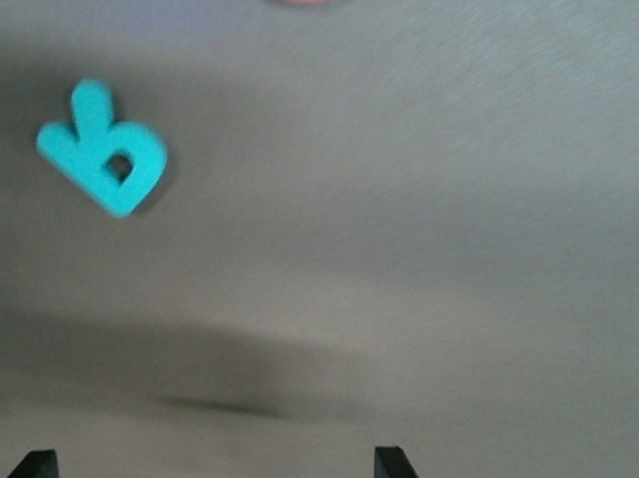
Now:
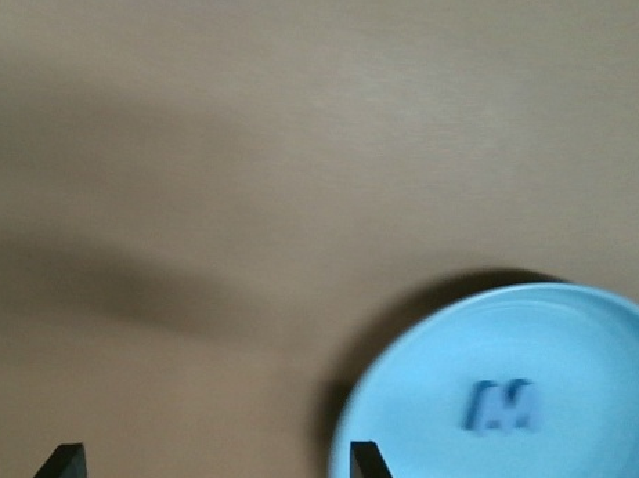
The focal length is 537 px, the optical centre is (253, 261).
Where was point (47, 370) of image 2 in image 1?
[609, 238]
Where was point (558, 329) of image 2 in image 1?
out of view
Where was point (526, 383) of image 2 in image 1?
out of view
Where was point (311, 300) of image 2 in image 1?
out of view
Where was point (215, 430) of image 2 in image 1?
out of view
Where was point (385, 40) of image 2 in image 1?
out of view
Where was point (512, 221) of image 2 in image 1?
out of view
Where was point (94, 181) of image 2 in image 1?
out of view
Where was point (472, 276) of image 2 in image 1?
out of view
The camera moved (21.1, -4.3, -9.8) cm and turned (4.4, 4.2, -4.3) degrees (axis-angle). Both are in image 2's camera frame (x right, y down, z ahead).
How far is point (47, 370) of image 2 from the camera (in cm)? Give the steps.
In image 1: (609, 238)
Lens distortion: small
Without the rotation = (609, 238) rotated by (-4.4, -4.2, 4.3) degrees = (555, 304)
Disparity in x = 555 - 47 = 508 px
Pixels from centre = 555 - 253 = 302 px
Depth = (focal length * move right - pixels from centre * move ahead) / disparity = (537 * 21.1 - 302 * (-9.8)) / 508 = (11330.7 - (-2959.6)) / 508 = 14290.3 / 508 = 28.1 cm
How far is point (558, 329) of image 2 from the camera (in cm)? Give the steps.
In image 1: out of view, so can't triangulate
Depth: about 28.3 cm
